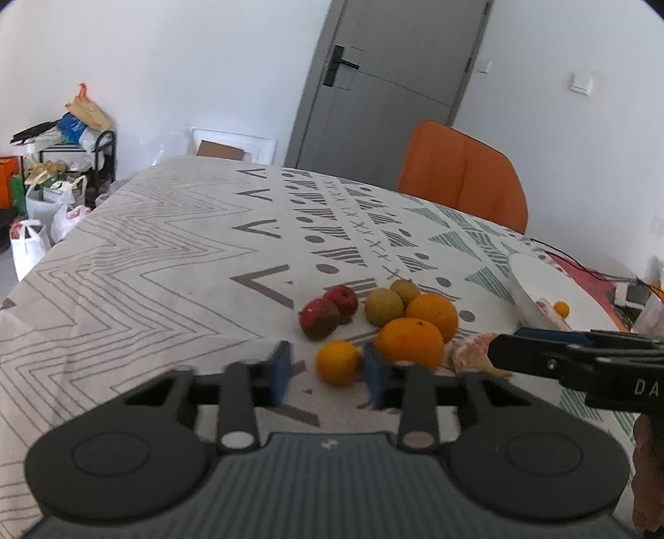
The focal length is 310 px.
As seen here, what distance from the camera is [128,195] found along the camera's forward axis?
10.48 inches

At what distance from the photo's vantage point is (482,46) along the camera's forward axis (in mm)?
1260

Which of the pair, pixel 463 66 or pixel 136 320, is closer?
pixel 136 320

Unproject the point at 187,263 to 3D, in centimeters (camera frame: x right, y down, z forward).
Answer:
(-10.2, -1.0, 20.7)

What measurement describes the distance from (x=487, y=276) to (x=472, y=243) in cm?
9.1

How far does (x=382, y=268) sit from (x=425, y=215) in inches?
8.52

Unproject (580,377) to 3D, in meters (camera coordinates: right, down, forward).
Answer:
(0.110, 0.044, 0.096)

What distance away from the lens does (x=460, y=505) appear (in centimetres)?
3.8

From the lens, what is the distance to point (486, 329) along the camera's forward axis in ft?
0.81

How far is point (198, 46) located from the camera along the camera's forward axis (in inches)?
44.32

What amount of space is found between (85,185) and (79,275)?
146.7cm

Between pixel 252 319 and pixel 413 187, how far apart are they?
2.017 ft

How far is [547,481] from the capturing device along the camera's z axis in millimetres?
37

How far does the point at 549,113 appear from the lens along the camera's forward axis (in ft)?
2.97

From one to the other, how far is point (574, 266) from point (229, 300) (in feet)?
2.53

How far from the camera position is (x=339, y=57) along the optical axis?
4.229 feet

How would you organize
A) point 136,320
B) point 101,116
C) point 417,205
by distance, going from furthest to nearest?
point 101,116
point 417,205
point 136,320

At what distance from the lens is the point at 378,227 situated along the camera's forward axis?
351 millimetres

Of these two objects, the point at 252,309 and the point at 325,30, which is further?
the point at 325,30

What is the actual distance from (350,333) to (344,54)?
1.60m

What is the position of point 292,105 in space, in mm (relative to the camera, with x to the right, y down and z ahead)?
(-187, -889, 1420)

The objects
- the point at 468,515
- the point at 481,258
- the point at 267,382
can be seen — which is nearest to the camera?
the point at 468,515

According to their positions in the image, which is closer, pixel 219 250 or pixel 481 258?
pixel 219 250
